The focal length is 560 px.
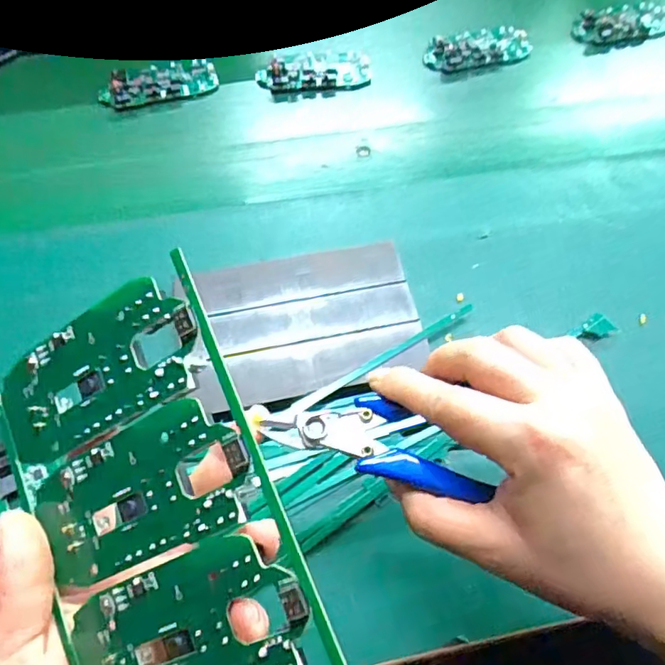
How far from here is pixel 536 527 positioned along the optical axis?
200mm

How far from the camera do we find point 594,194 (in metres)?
0.422

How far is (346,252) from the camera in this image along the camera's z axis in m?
0.383

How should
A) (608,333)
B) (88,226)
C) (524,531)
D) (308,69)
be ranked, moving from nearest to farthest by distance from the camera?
(524,531) < (608,333) < (88,226) < (308,69)

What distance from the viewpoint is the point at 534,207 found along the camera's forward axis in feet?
1.358

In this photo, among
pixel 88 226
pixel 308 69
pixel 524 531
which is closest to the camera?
pixel 524 531

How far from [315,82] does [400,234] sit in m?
0.177

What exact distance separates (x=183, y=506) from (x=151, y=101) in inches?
15.06

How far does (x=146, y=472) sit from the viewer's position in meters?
0.198

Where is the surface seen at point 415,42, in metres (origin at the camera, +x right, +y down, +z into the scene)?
(0.074, -0.261, 0.506)

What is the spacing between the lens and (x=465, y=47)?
49.8 centimetres

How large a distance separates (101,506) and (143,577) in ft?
0.100

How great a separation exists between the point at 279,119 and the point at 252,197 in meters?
0.096

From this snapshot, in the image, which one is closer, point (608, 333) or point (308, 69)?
point (608, 333)

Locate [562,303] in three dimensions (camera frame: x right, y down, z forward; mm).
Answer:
(156, -20, 381)

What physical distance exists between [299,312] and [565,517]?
0.205 m

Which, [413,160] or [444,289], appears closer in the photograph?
[444,289]

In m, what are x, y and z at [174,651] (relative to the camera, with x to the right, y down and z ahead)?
(-0.053, 0.107, 0.188)

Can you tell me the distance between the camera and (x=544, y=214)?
413 mm

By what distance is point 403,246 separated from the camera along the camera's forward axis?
38.9 centimetres

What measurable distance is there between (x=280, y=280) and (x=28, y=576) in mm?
220

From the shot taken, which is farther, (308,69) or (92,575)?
(308,69)

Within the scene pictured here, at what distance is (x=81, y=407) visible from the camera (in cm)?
21.2
